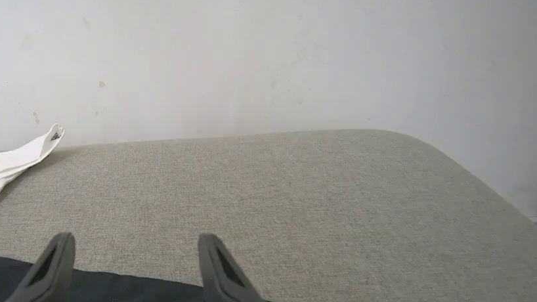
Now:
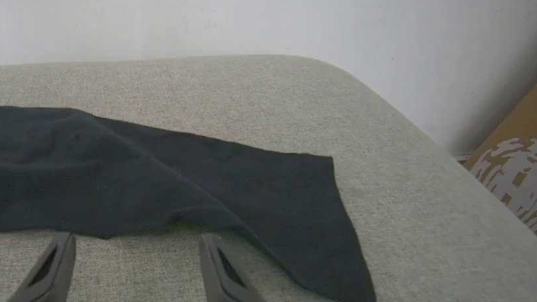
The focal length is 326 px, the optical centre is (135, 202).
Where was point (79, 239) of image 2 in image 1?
hidden
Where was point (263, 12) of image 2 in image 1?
[345, 91]
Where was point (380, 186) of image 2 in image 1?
[467, 253]
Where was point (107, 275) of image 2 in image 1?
out of view
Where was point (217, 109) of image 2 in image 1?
[317, 183]
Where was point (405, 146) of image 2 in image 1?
[489, 217]
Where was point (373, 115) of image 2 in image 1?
[458, 188]
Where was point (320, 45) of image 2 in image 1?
[400, 116]
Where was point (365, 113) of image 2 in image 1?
[449, 187]
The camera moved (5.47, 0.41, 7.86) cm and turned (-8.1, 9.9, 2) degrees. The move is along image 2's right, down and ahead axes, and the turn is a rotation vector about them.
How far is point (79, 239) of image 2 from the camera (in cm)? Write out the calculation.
In image 1: hidden, so can't triangulate
Depth by eye ≈ 16.1 cm
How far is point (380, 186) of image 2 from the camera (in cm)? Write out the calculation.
In image 1: (467, 253)
Lens distortion: too large to triangulate
Depth by eye ≈ 20.3 cm
